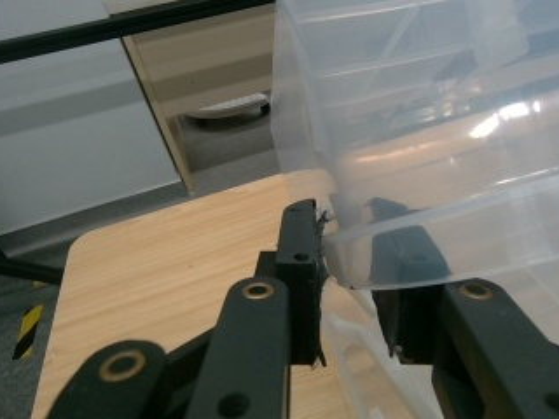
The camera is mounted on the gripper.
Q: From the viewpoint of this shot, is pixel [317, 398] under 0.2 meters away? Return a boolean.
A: false
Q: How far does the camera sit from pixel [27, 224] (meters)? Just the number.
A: 1.437
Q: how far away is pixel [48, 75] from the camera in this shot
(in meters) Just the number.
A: 1.182
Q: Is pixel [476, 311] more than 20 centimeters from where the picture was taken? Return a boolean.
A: false
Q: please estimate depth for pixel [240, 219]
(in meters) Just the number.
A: 0.442
